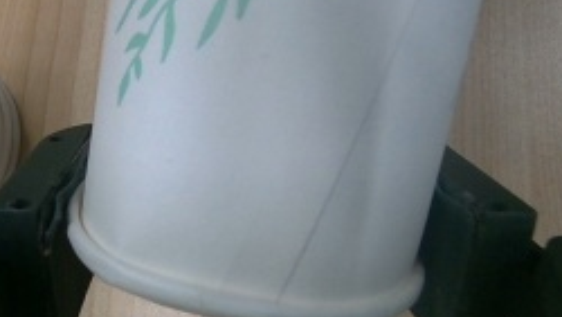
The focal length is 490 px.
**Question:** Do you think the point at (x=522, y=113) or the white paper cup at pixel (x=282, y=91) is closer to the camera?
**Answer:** white paper cup at pixel (x=282, y=91)

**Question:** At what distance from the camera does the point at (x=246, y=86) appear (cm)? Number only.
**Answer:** 5.5

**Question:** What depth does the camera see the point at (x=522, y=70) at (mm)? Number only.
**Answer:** 158

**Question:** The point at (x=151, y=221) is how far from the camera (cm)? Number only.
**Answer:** 6.1

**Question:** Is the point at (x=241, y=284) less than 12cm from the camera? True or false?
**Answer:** True

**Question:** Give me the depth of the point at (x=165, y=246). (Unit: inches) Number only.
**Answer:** 2.4

